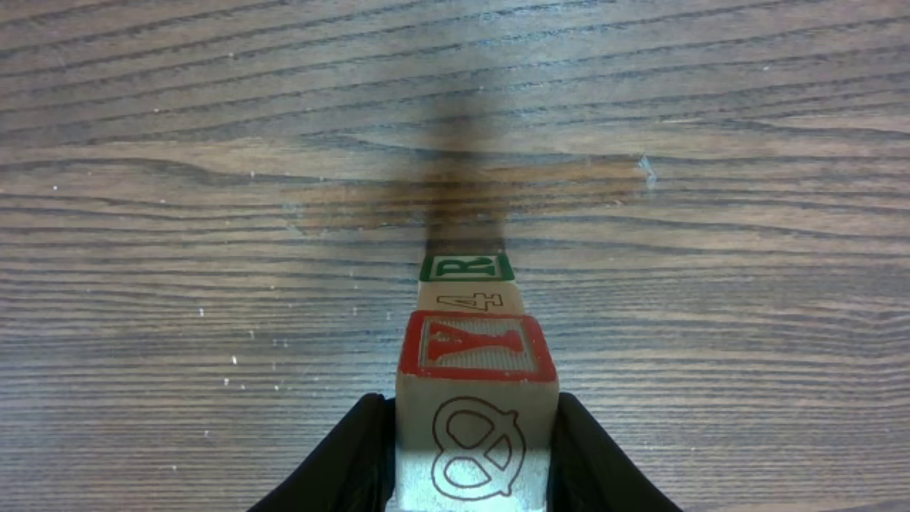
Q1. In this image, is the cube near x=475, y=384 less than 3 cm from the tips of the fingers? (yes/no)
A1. Yes

